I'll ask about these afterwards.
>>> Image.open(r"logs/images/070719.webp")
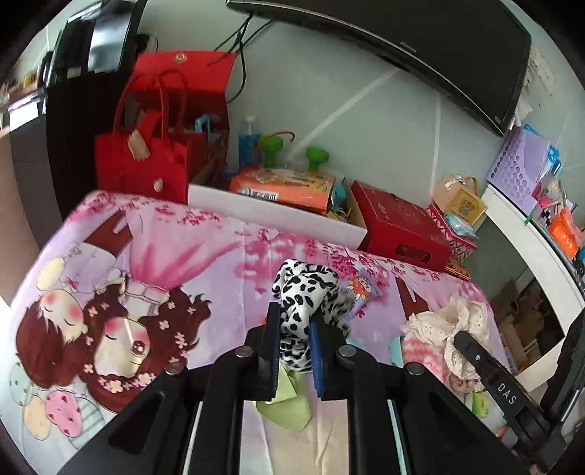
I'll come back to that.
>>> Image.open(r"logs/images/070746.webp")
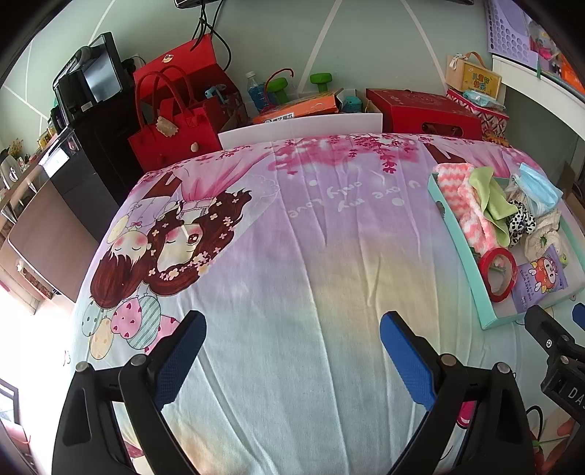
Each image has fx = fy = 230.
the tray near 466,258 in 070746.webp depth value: 199 mm
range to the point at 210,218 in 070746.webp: 329 mm
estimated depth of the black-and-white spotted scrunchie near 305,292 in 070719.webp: 111 mm
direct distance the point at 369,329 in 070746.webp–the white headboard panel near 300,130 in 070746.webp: 465 mm
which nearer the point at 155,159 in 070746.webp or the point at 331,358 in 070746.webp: the point at 331,358 in 070746.webp
